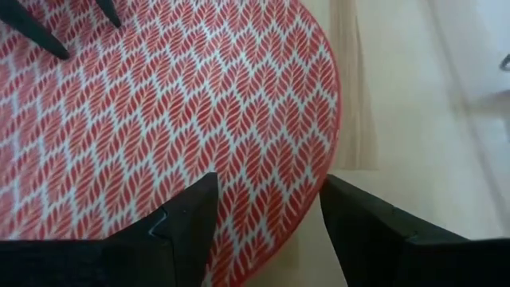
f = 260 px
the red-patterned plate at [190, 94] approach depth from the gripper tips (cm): 4.0
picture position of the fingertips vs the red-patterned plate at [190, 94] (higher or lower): lower
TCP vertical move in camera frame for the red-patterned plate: up
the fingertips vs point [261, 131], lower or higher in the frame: lower
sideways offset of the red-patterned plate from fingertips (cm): left: 4.4
